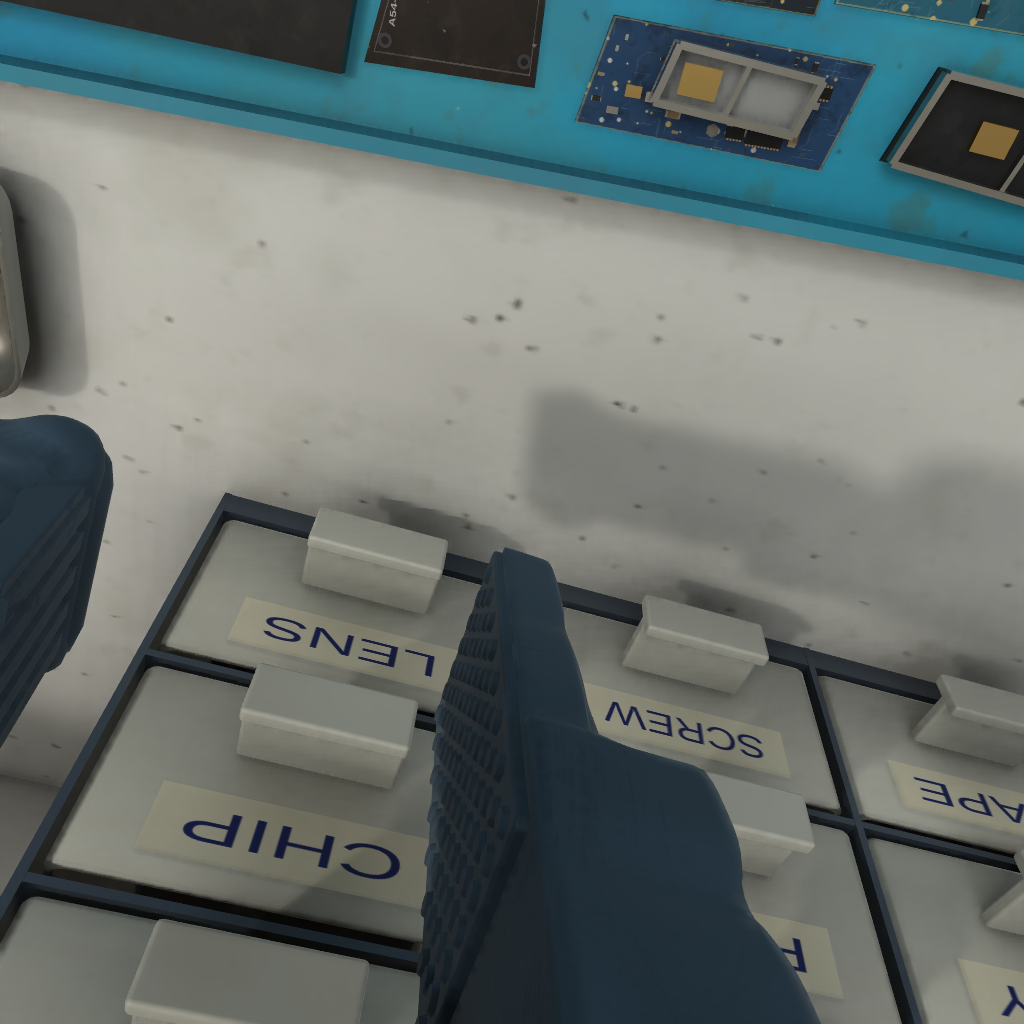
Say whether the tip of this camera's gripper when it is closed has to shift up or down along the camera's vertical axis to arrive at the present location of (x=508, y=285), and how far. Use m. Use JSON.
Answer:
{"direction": "up", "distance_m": 0.076}

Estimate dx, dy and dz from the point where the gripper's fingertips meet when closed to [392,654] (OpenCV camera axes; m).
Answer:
(-0.023, 0.018, 0.089)

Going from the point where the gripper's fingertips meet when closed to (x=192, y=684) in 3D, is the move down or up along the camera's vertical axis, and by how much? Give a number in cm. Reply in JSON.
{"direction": "down", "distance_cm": 2.1}

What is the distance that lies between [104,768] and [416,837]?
0.067 m

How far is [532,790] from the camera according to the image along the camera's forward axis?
78mm

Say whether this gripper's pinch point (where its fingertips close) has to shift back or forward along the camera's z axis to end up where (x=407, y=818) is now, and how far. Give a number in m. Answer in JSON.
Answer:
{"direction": "forward", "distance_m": 0.053}

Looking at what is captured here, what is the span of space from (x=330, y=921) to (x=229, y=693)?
0.060 meters

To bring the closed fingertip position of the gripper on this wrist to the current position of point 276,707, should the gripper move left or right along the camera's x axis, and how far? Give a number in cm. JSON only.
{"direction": "left", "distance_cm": 4.1}

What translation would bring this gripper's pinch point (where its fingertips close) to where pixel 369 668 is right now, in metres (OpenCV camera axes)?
(-0.028, 0.021, 0.083)

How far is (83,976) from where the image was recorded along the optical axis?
154mm

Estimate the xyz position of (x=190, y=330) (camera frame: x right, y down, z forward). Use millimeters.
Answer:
(-84, -48, 231)

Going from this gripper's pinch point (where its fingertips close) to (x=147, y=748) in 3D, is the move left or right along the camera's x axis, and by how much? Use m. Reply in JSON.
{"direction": "left", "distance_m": 0.071}

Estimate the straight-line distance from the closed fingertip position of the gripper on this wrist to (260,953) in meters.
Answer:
0.063

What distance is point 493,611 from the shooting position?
4.67 inches

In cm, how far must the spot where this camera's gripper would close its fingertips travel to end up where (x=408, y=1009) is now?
7.8

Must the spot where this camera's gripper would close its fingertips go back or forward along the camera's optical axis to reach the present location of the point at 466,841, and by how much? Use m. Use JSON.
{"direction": "back", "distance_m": 0.054}

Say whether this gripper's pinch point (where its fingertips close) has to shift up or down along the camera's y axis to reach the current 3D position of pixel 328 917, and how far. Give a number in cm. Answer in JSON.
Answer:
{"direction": "down", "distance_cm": 6.1}

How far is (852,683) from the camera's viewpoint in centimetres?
28.0

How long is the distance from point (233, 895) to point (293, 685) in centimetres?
4.2

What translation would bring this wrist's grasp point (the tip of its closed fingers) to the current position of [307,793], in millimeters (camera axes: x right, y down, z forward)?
(-37, 43, 51)
